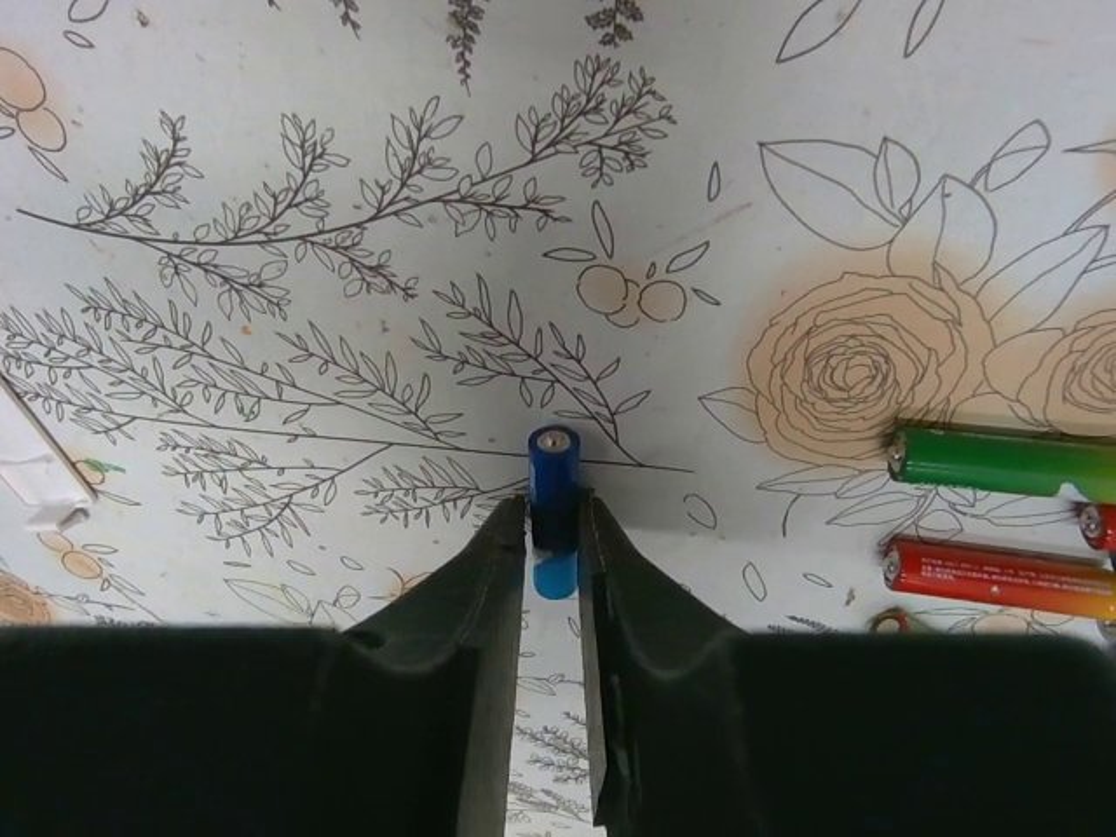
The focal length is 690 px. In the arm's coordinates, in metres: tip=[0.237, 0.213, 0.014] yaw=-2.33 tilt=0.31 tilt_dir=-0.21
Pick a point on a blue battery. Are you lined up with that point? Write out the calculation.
Blue battery: at (551, 445)
Where the gripper would land: (552, 514)
Gap right in the image: about 0.001 m
Gap up in the image: about 0.021 m
Image right, in the arm's axes = (cos(yaw), sin(yaw)) = (cos(-2.33), sin(-2.33)) = (-0.688, -0.725)
Image up, in the arm's axes = (-sin(yaw), cos(yaw)) = (0.725, -0.688)
Move = gap right * image right + gap up * image up = 0.001 * (-0.688, -0.725) + 0.021 * (0.725, -0.688) = (0.015, -0.015) m
New position = tip + move = (0.237, 0.213) + (0.015, -0.015) = (0.252, 0.198) m
Length of the move = sqrt(0.015^2 + (-0.015)^2) = 0.021 m
Lined up (within 0.02 m)? 0.021 >= 0.02, so no
